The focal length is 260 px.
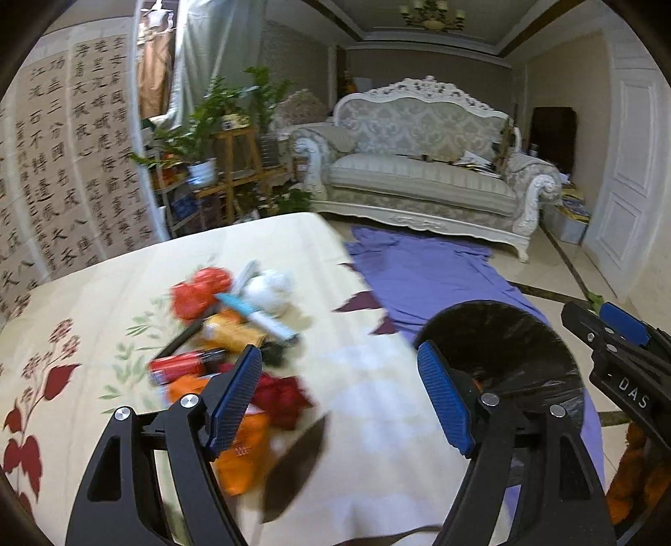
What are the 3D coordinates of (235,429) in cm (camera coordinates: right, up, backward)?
(-3.6, -5.1, -7.4)

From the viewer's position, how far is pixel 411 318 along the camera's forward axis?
1.07 metres

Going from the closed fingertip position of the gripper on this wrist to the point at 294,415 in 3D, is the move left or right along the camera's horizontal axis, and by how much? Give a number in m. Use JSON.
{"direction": "left", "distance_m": 0.028}

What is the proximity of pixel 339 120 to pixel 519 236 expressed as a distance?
1.79 meters

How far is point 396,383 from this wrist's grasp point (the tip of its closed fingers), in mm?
80

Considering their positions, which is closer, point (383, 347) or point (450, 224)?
point (383, 347)

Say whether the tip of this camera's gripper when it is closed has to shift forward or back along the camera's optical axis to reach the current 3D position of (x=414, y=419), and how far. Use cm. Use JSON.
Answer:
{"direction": "forward", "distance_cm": 2.8}

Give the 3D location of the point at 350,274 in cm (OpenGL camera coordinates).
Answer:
(1.3, 1.0, -29.4)

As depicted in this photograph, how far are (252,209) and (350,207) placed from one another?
650mm

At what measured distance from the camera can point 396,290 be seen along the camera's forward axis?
1223mm

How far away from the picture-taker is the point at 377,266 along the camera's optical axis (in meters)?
1.38

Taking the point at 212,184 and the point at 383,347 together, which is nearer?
the point at 383,347

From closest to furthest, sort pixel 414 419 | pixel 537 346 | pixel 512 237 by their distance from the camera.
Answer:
1. pixel 414 419
2. pixel 537 346
3. pixel 512 237

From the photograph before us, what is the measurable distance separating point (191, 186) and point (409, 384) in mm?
1406

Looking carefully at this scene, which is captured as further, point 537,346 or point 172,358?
point 537,346

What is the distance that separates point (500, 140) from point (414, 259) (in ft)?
4.35

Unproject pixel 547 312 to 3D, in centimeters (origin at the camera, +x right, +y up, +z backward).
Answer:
(113.7, -16.3, -106.2)

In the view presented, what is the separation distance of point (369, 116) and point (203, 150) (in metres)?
1.40

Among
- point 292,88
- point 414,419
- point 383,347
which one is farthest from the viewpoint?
point 292,88

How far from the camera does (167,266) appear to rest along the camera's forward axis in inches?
12.71

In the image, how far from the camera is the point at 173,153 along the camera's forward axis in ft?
3.40

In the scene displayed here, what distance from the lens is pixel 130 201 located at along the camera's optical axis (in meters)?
0.81

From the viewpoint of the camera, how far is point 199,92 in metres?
1.04

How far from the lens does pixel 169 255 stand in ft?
1.14

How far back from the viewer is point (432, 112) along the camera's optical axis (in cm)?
168.5

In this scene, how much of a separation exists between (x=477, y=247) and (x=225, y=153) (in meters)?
1.63

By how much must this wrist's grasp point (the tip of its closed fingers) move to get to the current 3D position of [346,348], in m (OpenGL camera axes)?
(0.006, -0.020, -0.081)
